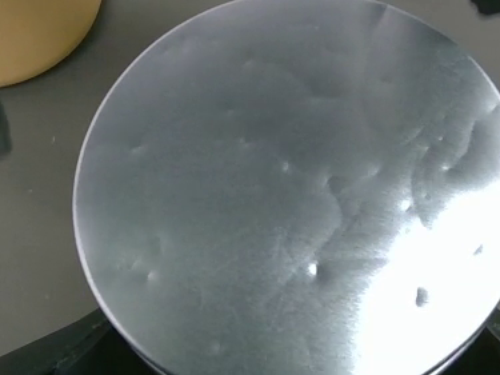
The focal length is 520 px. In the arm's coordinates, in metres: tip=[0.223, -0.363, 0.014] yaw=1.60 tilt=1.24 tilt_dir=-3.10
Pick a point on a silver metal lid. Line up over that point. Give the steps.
Silver metal lid: at (302, 192)
Going straight down, the gripper lands at: (298, 294)
Gap right in the image ≈ 0.004 m
Gap up in the image ≈ 0.002 m
Image right, in the arm's axes = (cos(yaw), sin(yaw)) = (cos(1.60), sin(1.60)) = (-0.029, 1.000)
Image up, in the arm's axes = (-sin(yaw), cos(yaw)) = (-1.000, -0.029)
Move = gap right × image right + gap up × image up = 0.004 × (-0.029, 1.000) + 0.002 × (-1.000, -0.029) = (-0.002, 0.004) m
Goal = tip + move = (0.223, -0.363) + (-0.002, 0.004) = (0.221, -0.359) m
Length of the move = √((-0.002)² + 0.004²) = 0.004 m
Lined up to begin with (within 0.02 m)? 0.004 < 0.02, so yes
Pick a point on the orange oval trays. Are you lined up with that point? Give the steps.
Orange oval trays: at (50, 15)
Going straight down, the gripper lands at: (298, 294)
Gap right in the image ≈ -0.075 m
Gap up in the image ≈ 0.081 m
Image right, in the arm's axes = (cos(yaw), sin(yaw)) = (cos(1.60), sin(1.60)) = (-0.029, 1.000)
Image up, in the arm's axes = (-sin(yaw), cos(yaw)) = (-1.000, -0.029)
Move = gap right × image right + gap up × image up = -0.075 × (-0.029, 1.000) + 0.081 × (-1.000, -0.029) = (-0.079, -0.077) m
Goal = tip + move = (0.223, -0.363) + (-0.079, -0.077) = (0.144, -0.440) m
Length of the move = √((-0.079)² + (-0.077)²) = 0.110 m
Lined up (within 0.02 m)? 0.110 ≥ 0.02, so no
